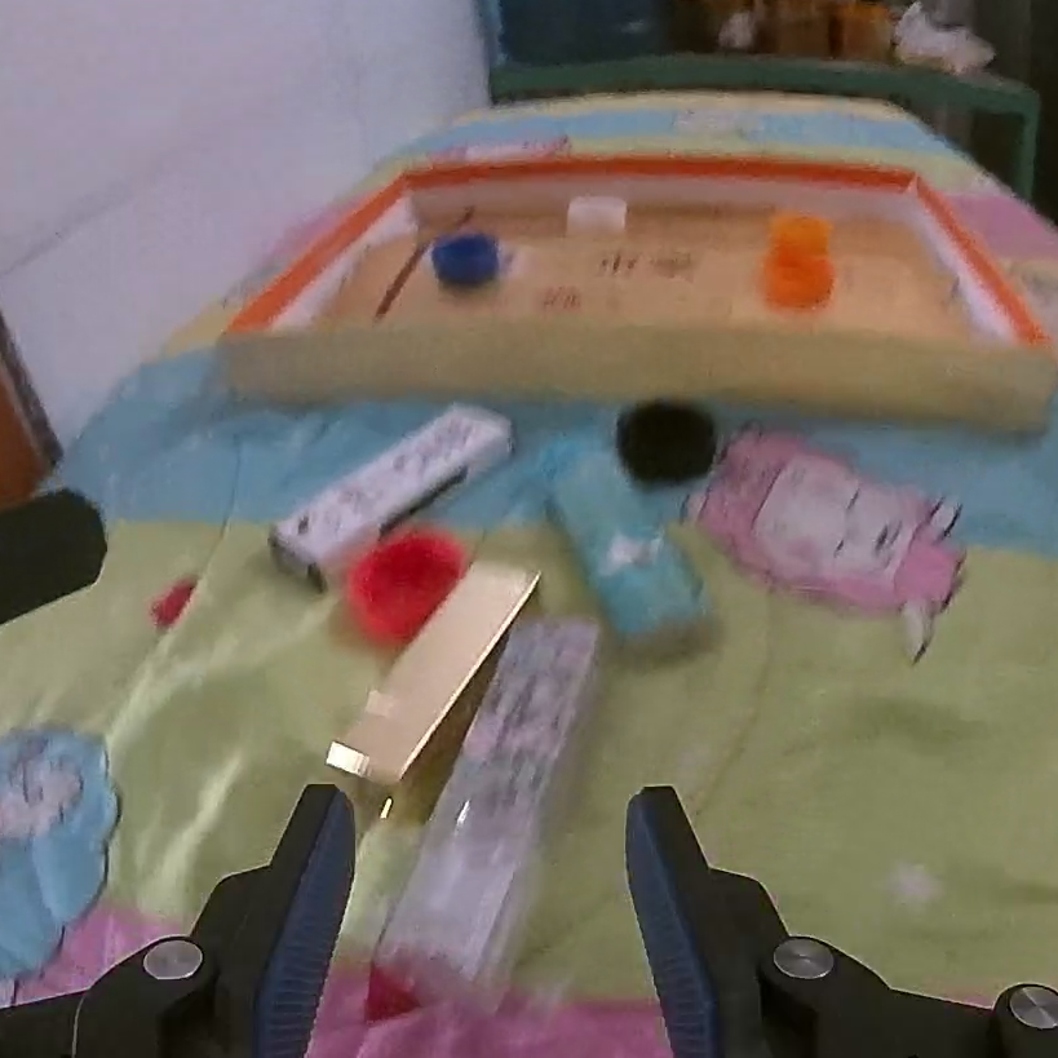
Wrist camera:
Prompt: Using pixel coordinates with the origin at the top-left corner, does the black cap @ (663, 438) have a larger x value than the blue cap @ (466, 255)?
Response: Yes

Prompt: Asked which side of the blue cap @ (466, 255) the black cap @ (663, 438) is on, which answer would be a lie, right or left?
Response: Left

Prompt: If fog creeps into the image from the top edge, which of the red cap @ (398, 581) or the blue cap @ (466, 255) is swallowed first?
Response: The blue cap

